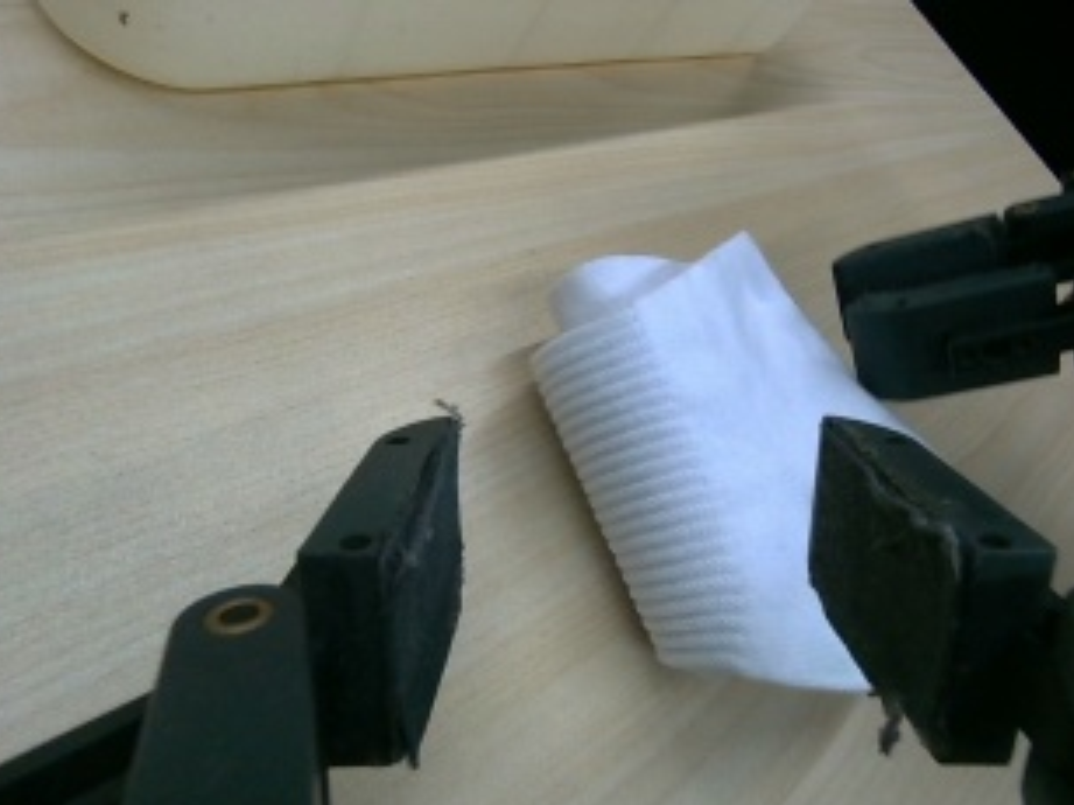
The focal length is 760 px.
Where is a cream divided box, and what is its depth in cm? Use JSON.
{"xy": [197, 43], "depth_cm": 15.0}
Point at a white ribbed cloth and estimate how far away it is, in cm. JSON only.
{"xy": [694, 376], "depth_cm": 15.4}
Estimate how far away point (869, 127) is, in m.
0.361
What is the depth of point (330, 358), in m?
0.157
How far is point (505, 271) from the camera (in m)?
0.193
